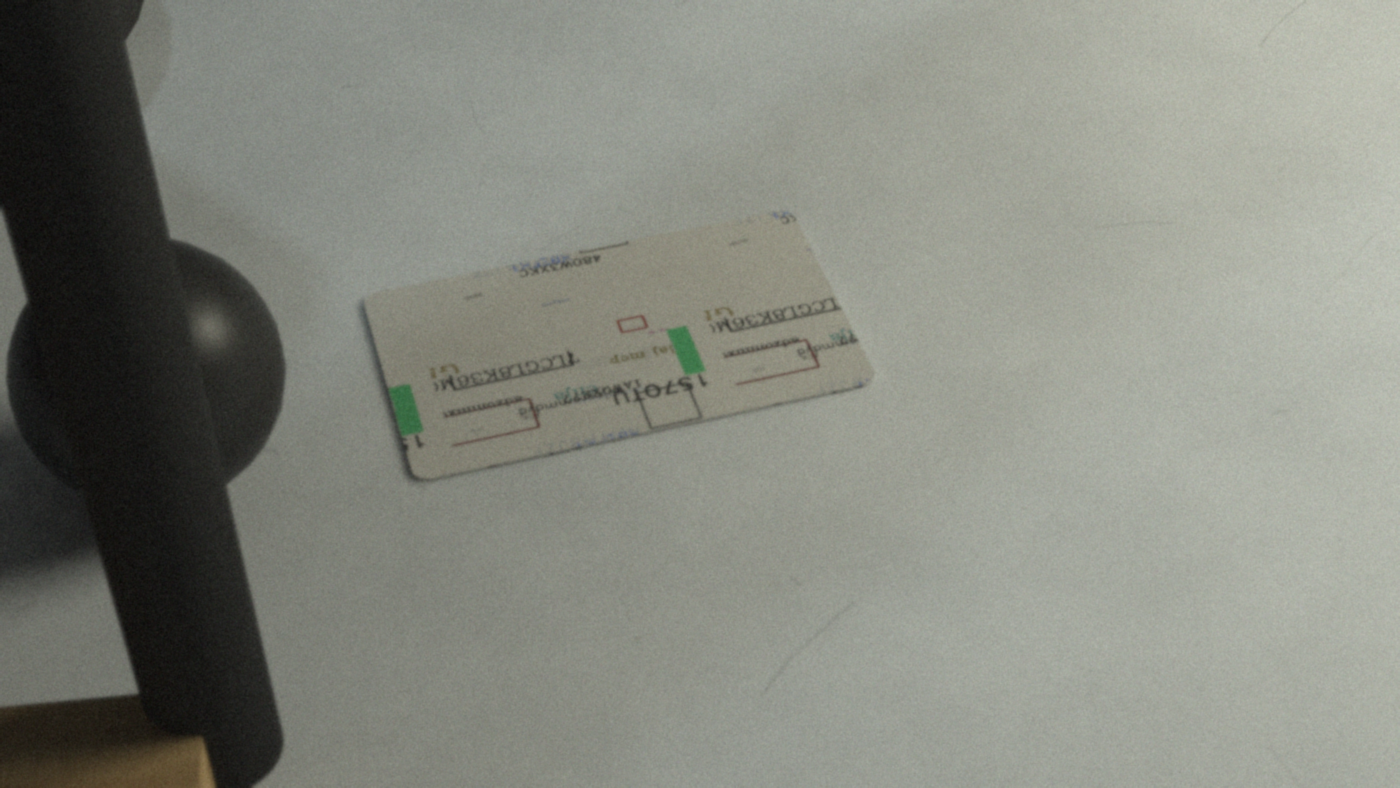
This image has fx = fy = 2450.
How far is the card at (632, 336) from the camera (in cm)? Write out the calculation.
Real size ≈ 8.6 cm
Opposite edges: (388, 390), (833, 293)
Size in pixels = √((833 − 388)² + (390 − 293)²) = 455 px
Depth = focal length × real size / size in pixels = 2450 × 8.6 / 455 = 46.3 cm
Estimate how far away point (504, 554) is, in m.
0.42
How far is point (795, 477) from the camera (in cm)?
42.9
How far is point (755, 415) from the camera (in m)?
0.44
